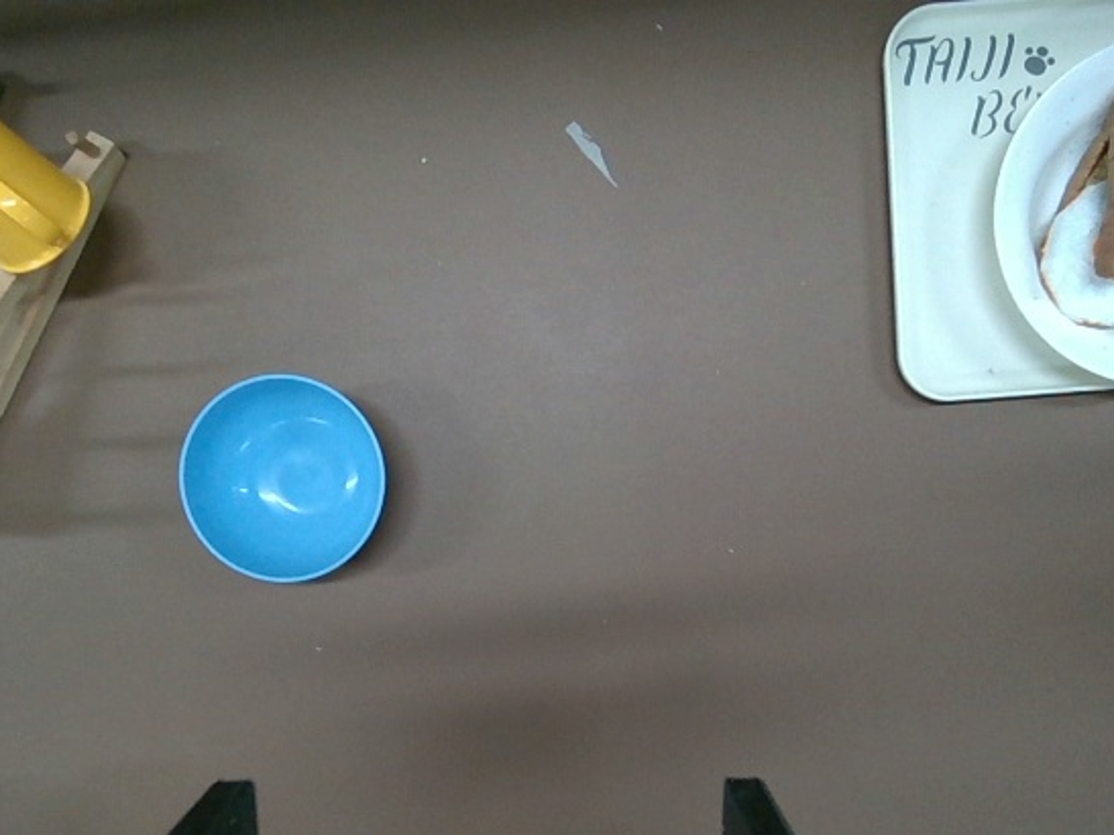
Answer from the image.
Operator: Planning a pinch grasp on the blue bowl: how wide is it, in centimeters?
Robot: Roughly 13.1 centimeters.
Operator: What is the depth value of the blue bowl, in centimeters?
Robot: 54.7 centimeters from the camera.
